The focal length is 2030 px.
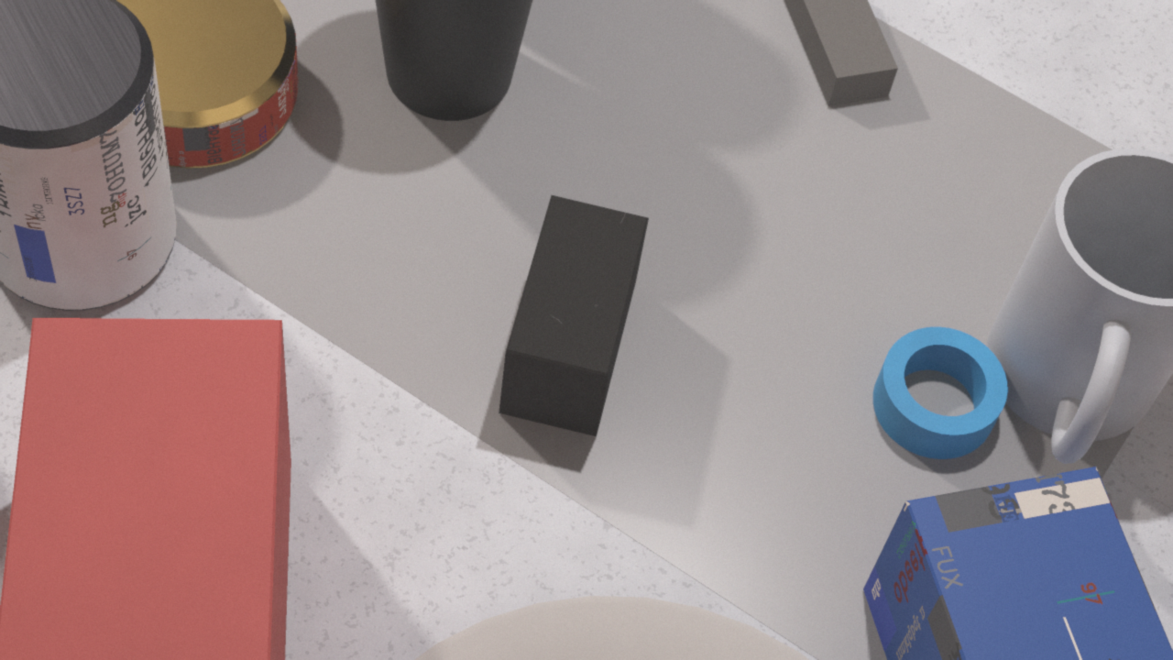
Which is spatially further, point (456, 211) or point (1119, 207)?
point (456, 211)

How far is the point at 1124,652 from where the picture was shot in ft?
2.170

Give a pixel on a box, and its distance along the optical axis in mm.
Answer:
(572, 315), 742 mm

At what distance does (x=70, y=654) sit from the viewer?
1.964ft

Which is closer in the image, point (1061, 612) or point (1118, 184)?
point (1061, 612)

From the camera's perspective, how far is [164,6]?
81.7 centimetres

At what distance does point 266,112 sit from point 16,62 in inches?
5.02

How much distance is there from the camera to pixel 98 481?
2.066ft

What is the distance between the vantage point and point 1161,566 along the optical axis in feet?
2.498

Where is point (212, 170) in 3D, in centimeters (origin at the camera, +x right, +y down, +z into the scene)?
(-15.1, -6.5, 81.9)

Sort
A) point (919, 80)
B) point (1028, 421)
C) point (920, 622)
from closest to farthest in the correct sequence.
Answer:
point (920, 622), point (1028, 421), point (919, 80)

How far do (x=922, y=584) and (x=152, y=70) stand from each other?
32.0cm

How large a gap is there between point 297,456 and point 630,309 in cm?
14.5

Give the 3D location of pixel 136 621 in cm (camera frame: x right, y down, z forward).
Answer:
(-13.5, 8.7, 60.6)

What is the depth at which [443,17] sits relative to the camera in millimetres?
778

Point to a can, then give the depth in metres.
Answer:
(220, 75), 0.801 metres

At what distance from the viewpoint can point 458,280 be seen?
2.629ft

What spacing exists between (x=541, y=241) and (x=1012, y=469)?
20.1cm

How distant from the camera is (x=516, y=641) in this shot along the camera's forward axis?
2.309ft
